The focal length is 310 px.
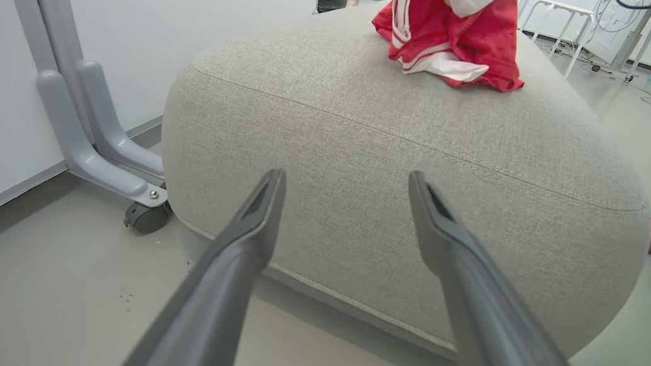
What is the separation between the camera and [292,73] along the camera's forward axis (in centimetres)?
32.0

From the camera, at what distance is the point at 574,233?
0.25 meters

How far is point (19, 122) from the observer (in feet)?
1.50

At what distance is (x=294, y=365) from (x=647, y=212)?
1.414 ft

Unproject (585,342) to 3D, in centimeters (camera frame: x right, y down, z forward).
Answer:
(26.0, 16.1, 29.7)

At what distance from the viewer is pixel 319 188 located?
11.95 inches

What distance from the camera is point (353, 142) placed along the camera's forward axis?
28.6 cm

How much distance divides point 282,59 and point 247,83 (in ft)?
0.17

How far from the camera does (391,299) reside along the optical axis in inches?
13.51

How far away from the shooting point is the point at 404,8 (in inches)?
11.96

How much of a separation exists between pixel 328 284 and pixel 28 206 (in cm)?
56.0

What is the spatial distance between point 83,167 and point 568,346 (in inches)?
28.74

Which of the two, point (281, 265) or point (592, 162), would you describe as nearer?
point (592, 162)

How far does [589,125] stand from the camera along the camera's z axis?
313 millimetres

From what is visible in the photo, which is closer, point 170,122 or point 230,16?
point 170,122

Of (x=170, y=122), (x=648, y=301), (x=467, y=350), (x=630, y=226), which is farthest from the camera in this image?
(x=648, y=301)

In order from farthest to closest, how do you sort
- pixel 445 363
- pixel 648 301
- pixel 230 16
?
pixel 230 16 → pixel 648 301 → pixel 445 363

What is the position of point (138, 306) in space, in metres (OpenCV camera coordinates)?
(-0.265, 0.176, 0.451)

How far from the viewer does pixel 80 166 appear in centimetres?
53.8

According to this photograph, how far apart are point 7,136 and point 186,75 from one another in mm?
334

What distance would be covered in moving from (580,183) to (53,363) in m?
0.61

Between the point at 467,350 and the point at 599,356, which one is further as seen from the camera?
the point at 599,356

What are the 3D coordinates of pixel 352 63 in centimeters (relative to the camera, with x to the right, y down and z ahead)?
(3.1, -13.5, 33.9)
